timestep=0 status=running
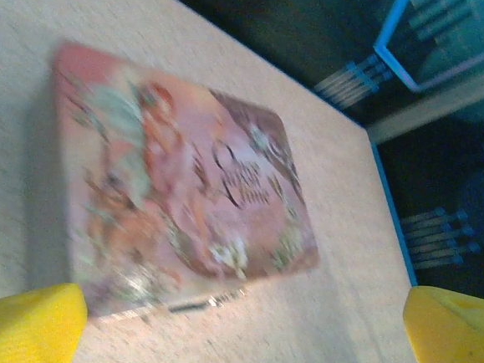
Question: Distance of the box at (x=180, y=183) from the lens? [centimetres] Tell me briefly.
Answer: The box at (x=180, y=183) sits 23.9 cm from the camera.

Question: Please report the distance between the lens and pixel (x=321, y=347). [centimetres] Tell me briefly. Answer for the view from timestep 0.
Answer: The distance from the camera to pixel (x=321, y=347) is 42.3 cm.

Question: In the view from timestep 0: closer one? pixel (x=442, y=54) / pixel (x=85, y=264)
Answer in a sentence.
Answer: In the comparison between pixel (x=442, y=54) and pixel (x=85, y=264), the closer to the camera is pixel (x=85, y=264).

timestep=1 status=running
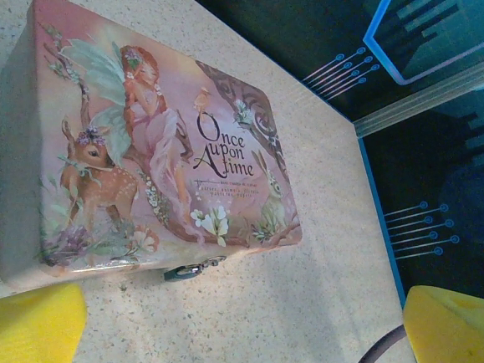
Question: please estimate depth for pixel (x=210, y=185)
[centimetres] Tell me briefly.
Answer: The range from the camera to pixel (x=210, y=185) is 25.8 cm.

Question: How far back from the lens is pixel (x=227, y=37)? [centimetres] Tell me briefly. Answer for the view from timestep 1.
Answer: The depth at pixel (x=227, y=37) is 53.3 cm.

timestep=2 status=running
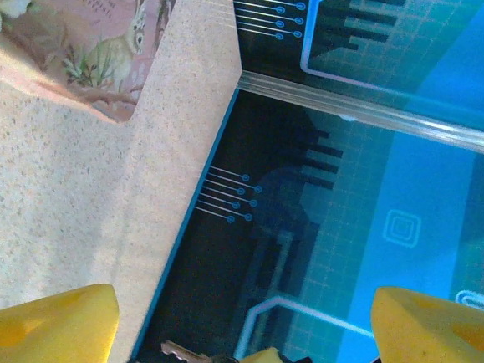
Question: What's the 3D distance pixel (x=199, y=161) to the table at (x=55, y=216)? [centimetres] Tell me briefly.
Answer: Straight-line distance, pixel (x=199, y=161) to the table at (x=55, y=216): 41.9 cm.

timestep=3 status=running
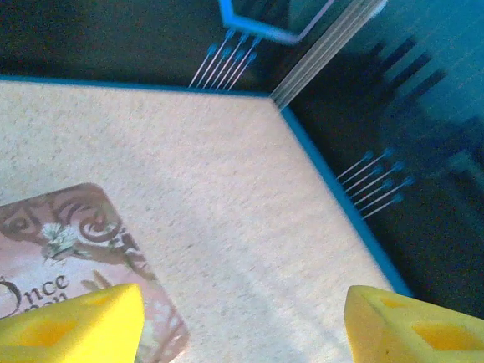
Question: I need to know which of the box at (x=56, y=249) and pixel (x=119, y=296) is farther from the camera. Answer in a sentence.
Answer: Between the box at (x=56, y=249) and pixel (x=119, y=296), the more distant from the lens is the box at (x=56, y=249).

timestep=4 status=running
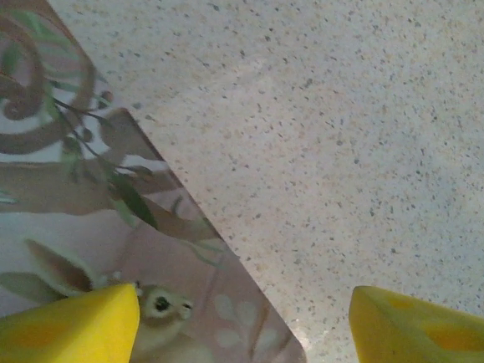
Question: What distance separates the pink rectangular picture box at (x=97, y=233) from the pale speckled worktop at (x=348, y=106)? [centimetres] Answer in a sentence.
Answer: Going straight from the pink rectangular picture box at (x=97, y=233) to the pale speckled worktop at (x=348, y=106) covers 18.0 cm.

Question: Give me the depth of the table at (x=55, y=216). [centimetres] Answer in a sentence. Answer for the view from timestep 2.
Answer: The range from the camera to the table at (x=55, y=216) is 32.0 cm.

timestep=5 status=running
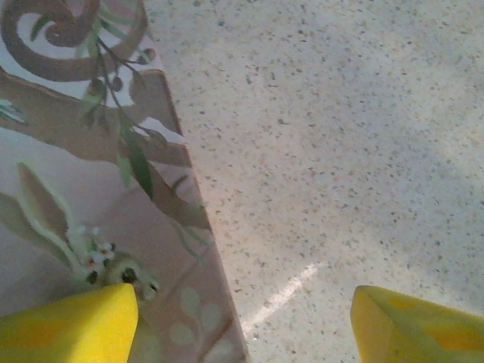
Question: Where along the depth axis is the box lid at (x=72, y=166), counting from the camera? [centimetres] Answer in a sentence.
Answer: Measured from the camera, the box lid at (x=72, y=166) is 9.2 cm away.

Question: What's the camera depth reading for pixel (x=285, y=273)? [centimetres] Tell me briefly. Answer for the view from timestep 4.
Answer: The camera's distance to pixel (x=285, y=273) comes out to 20.4 cm.

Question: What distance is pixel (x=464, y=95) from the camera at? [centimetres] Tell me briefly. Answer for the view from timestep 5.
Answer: The distance between the lens and pixel (x=464, y=95) is 24.1 cm.

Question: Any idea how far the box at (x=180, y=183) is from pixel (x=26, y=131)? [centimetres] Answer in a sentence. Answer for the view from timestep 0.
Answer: The real-world distance between the box at (x=180, y=183) and pixel (x=26, y=131) is approximately 13.4 cm.

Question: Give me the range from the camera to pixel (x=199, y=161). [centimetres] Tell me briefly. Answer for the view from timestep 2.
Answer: Pixel (x=199, y=161) lies at roughly 72.2 cm from the camera.

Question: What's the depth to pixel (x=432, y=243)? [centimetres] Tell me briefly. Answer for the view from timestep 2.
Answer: In camera coordinates, pixel (x=432, y=243) has a depth of 73.9 cm.

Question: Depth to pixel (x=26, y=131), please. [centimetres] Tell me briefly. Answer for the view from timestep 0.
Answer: The camera's distance to pixel (x=26, y=131) comes out to 25.5 cm.

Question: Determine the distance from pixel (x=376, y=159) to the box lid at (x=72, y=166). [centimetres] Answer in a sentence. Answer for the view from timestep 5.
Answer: The 3D distance between pixel (x=376, y=159) and the box lid at (x=72, y=166) comes to 18.9 cm.

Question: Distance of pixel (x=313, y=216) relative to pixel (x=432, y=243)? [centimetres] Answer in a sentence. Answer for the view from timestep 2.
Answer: Pixel (x=313, y=216) lies at a distance from pixel (x=432, y=243) of about 27.2 cm.

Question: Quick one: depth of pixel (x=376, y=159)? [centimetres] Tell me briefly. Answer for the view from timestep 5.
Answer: The camera's distance to pixel (x=376, y=159) comes out to 22.0 cm.

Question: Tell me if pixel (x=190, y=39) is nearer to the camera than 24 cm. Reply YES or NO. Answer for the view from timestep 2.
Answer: NO

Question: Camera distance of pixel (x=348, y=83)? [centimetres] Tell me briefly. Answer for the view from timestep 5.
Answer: Pixel (x=348, y=83) lies at roughly 21.4 cm from the camera.

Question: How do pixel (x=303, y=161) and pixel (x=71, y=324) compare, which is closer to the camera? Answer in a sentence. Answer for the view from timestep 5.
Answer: From the camera's viewpoint, the closer of pixel (x=303, y=161) and pixel (x=71, y=324) is pixel (x=71, y=324).

